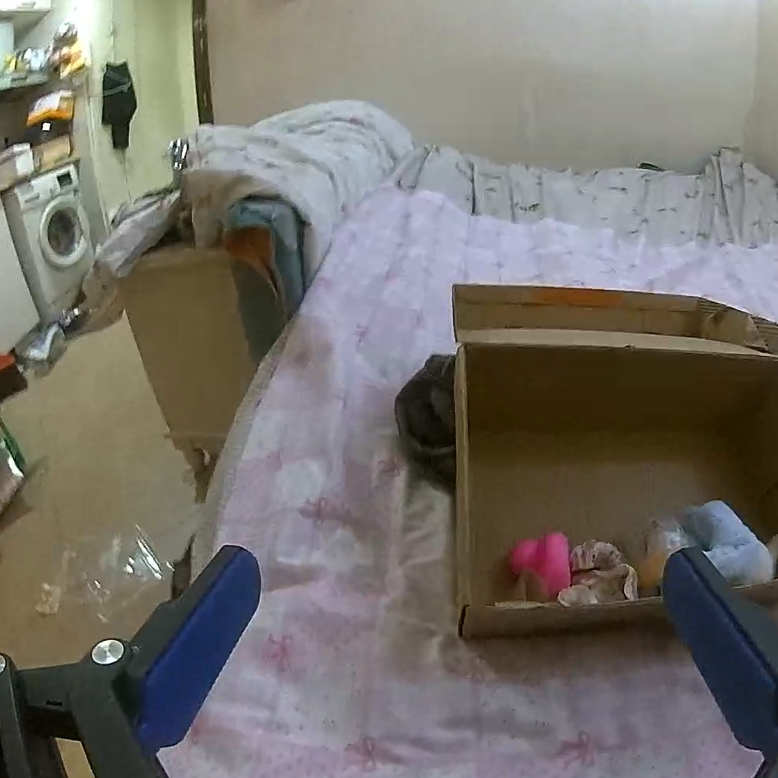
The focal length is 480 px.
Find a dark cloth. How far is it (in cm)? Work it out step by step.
Pixel: (425, 412)
Edges: (425, 362), (425, 477)
Apparent size = 477 - 362 = 115 px
True size ~ 10.4 cm
Distance = focal length * true size / apparent size = 480 * 10.4 / 115 = 43.4 cm
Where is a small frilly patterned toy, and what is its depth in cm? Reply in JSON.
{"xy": [597, 568], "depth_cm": 31.7}
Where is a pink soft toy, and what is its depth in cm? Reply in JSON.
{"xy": [539, 558], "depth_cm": 31.2}
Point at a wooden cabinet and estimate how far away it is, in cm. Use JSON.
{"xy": [192, 336], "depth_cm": 83.0}
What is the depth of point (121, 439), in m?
1.199
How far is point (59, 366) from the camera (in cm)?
153.7
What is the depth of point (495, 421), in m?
0.404
